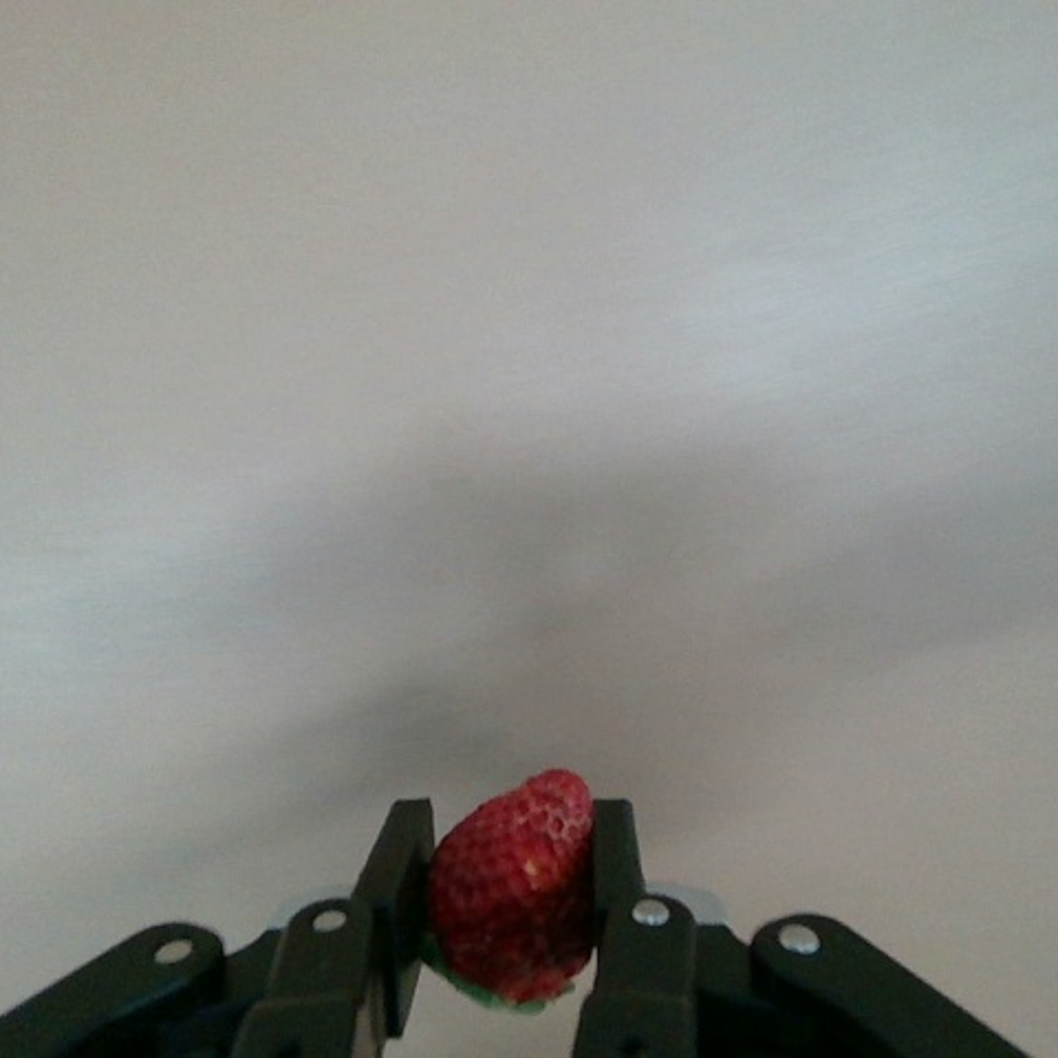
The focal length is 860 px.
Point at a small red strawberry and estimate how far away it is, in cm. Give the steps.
Pixel: (510, 871)
Edge pixels: (509, 793), (513, 1002)
Size in pixels = √((513 − 509)² + (1002 − 793)²) = 209 px
Real size ≈ 3.1 cm
Distance from the camera = focal length × real size ÷ size in pixels = 860 × 3.1 ÷ 209 = 12.8 cm
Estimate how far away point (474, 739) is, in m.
0.272
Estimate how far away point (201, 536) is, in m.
0.273
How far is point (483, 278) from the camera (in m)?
0.249
